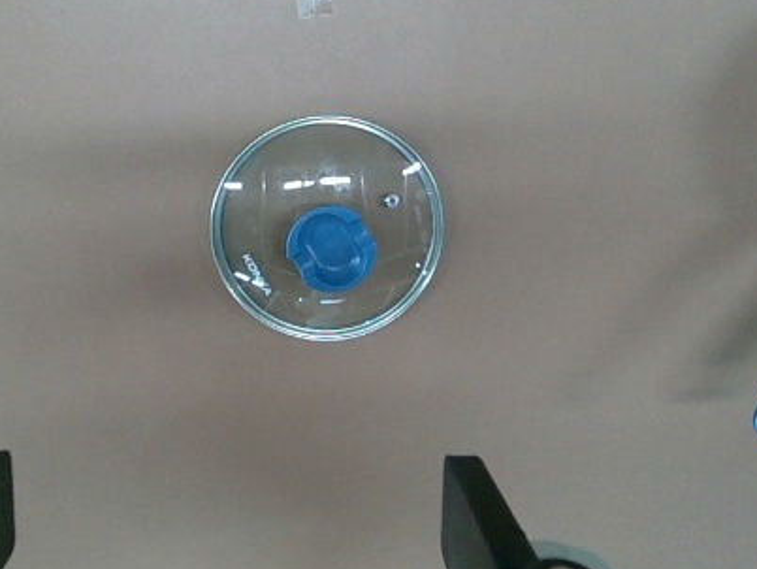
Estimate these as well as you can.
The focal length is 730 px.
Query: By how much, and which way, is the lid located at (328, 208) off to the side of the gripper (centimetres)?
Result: right by 5 cm
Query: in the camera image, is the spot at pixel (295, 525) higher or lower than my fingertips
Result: lower
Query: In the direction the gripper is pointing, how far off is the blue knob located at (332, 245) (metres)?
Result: 0.33 m
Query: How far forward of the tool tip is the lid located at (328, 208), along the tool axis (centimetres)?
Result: 38 cm
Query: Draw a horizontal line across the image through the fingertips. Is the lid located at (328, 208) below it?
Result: no
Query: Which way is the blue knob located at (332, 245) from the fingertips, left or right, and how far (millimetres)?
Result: right by 47 mm
